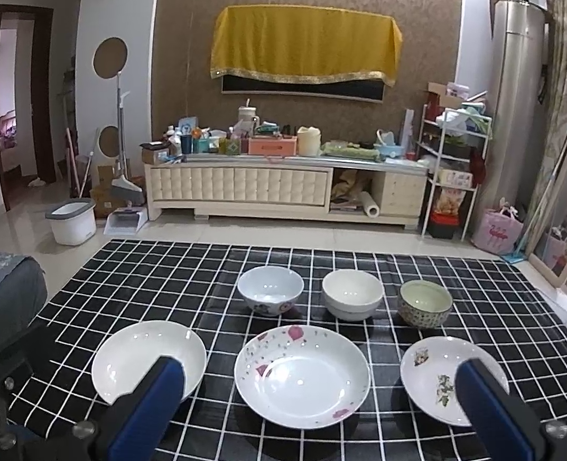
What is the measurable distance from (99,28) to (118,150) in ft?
3.398

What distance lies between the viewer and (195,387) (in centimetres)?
38.6

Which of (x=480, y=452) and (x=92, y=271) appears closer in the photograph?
(x=480, y=452)

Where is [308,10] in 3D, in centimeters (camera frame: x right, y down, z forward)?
(11.8, -144.2, 174.8)

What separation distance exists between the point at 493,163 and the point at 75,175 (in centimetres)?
292.4

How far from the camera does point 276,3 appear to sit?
1786 millimetres

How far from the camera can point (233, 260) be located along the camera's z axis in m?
0.754

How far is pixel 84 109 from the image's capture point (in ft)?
6.863

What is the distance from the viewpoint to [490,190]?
179.3 cm

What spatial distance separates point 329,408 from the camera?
1.270 feet

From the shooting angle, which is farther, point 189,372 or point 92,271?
point 92,271

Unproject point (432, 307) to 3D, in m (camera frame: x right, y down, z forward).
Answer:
(0.292, 0.149, 0.575)

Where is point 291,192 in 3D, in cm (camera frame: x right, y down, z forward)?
(4.9, -23.0, 196.5)

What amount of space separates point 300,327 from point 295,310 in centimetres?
9.4

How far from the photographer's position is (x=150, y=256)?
0.763 m

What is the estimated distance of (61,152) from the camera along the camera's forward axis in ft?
10.365

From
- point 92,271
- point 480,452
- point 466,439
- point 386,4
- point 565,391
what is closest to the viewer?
point 480,452

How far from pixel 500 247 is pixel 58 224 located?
2785mm

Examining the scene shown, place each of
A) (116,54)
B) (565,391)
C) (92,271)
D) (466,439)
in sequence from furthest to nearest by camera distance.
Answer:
1. (116,54)
2. (92,271)
3. (565,391)
4. (466,439)

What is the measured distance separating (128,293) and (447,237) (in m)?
1.936

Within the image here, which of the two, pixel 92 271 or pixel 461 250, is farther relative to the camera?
pixel 461 250

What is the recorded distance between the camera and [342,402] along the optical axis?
39.4 cm

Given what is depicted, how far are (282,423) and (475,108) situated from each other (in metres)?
2.026
